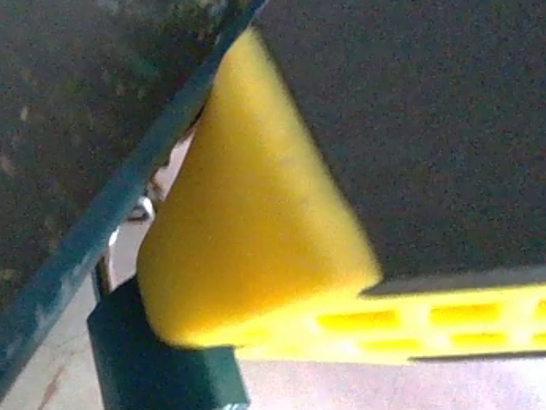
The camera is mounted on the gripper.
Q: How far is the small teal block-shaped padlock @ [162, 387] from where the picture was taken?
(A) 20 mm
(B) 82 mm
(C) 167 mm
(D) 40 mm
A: B
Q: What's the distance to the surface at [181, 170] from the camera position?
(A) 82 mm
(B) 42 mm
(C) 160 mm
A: A
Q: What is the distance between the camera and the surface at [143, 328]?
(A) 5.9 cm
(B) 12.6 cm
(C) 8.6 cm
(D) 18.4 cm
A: C
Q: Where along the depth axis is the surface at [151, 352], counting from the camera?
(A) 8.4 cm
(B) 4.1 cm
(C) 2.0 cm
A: A
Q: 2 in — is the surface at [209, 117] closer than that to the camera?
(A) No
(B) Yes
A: A
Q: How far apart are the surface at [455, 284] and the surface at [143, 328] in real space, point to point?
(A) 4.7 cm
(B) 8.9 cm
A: A
